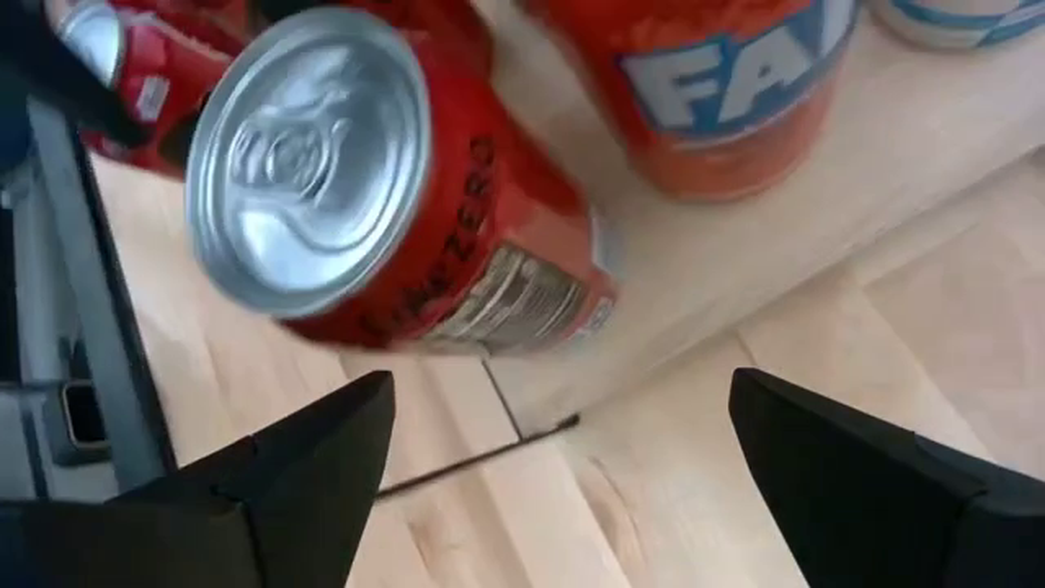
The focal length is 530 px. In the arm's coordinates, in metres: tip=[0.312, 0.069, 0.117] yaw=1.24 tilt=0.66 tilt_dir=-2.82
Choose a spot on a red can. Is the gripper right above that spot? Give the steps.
Red can: pixel (394, 227)
Going straight down, the gripper lands at: (670, 384)
Error right in the image: about -0.013 m
Error up in the image: about 0.024 m
Image right, in the arm's axes = (cos(yaw), sin(yaw)) = (cos(1.24), sin(1.24)) = (0.325, 0.946)
Image up, in the arm's axes = (-sin(yaw), cos(yaw)) = (-0.946, 0.325)
Move = error right * image right + error up * image up = -0.013 * (0.325, 0.946) + 0.024 * (-0.946, 0.325) = (-0.027, -0.004) m
Goal = tip + move = (0.312, 0.069) + (-0.027, -0.004) = (0.285, 0.065) m
Distance to move = sqrt((-0.027)^2 + (-0.004)^2) = 0.027 m
Lined up (within 0.02 m)? 0.027 >= 0.02, so no
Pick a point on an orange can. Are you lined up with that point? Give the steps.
Orange can: pixel (709, 72)
Going straight down, the gripper lands at: (670, 384)
Error right in the image: about 0.031 m
Error up in the image: about 0.058 m
Image right, in the arm's axes = (cos(yaw), sin(yaw)) = (cos(1.24), sin(1.24)) = (0.325, 0.946)
Image up, in the arm's axes = (-sin(yaw), cos(yaw)) = (-0.946, 0.325)
Move = error right * image right + error up * image up = 0.031 * (0.325, 0.946) + 0.058 * (-0.946, 0.325) = (-0.045, 0.048) m
Goal = tip + move = (0.312, 0.069) + (-0.045, 0.048) = (0.267, 0.117) m
Distance to move = sqrt((-0.045)^2 + 0.048^2) = 0.066 m
Lined up (within 0.02 m)? 0.066 >= 0.02, so no
